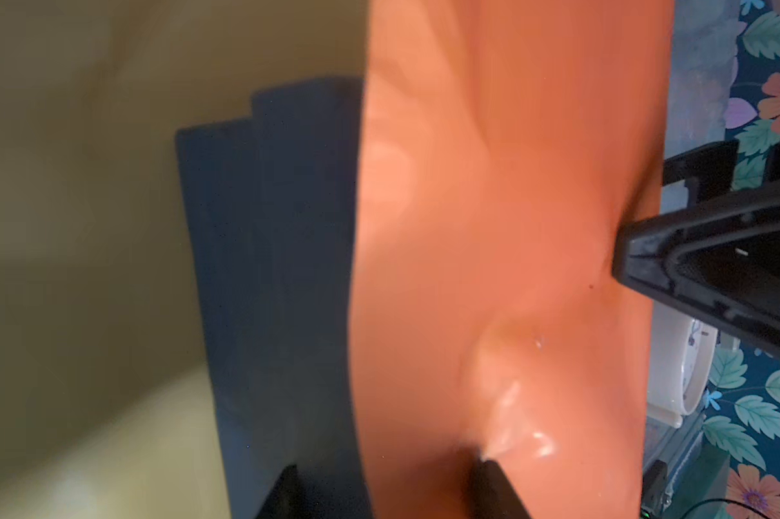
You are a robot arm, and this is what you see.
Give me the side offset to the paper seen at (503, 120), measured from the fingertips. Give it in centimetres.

1.8 right

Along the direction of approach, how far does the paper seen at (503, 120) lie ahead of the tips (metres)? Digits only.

0.009

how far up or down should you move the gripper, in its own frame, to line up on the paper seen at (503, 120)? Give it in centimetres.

7.3 up

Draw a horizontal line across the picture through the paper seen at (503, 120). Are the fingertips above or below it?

below

